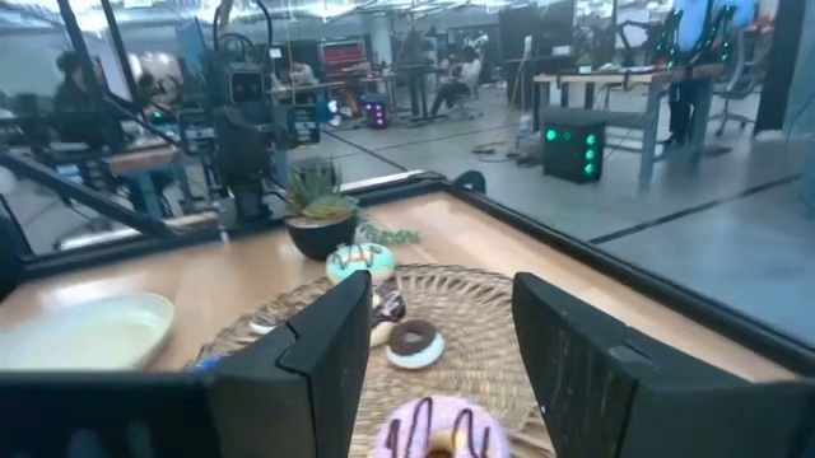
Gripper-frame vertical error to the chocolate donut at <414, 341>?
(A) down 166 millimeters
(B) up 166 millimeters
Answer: (A)
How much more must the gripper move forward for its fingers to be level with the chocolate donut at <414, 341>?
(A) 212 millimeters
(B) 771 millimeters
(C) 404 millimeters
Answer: (A)
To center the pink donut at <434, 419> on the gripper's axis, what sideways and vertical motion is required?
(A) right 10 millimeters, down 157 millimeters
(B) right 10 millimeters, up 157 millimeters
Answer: (A)
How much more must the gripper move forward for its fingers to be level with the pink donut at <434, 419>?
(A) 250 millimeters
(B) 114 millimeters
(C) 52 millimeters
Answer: (B)
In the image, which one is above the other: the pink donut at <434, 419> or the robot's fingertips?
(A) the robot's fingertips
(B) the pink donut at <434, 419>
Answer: (A)
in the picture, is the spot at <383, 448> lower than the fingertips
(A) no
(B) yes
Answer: (B)
